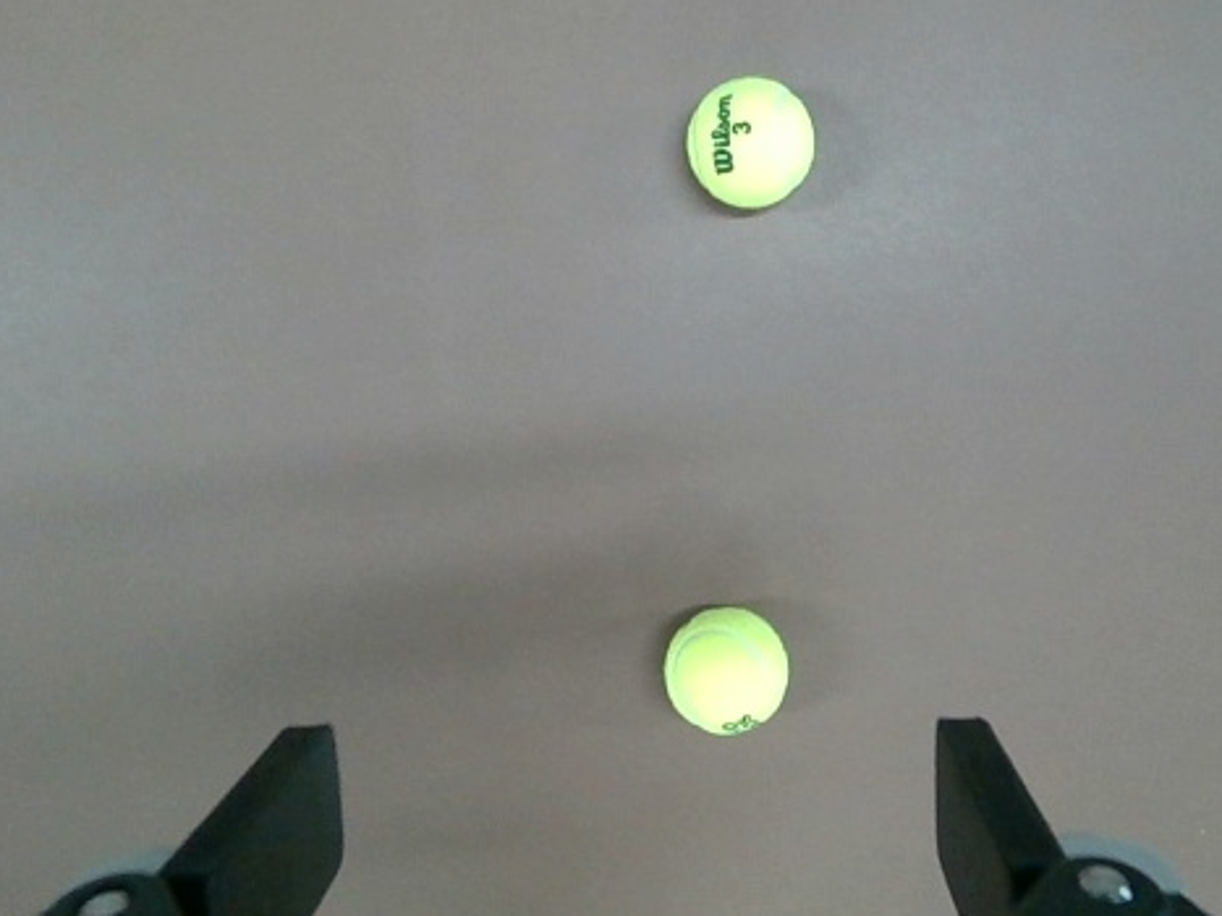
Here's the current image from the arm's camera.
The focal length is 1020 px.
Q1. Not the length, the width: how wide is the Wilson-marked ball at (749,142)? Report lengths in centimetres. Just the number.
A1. 6.7

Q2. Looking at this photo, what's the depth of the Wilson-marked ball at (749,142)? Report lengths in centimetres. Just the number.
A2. 51.7

